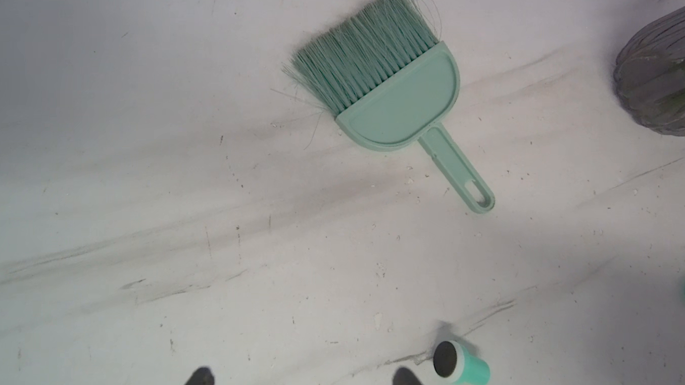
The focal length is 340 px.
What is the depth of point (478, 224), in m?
0.282
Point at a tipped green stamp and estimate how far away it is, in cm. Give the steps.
Pixel: (460, 366)
Edges: (447, 382), (471, 353)
Span in the image = sqrt((471 - 447)^2 + (382 - 353)^2) = 38 px
Actual span: about 2.5 cm
Depth = focal length * actual span / span in the image = 340 * 2.5 / 38 = 22.4 cm
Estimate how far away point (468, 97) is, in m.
0.305
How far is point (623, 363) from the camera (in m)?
0.274
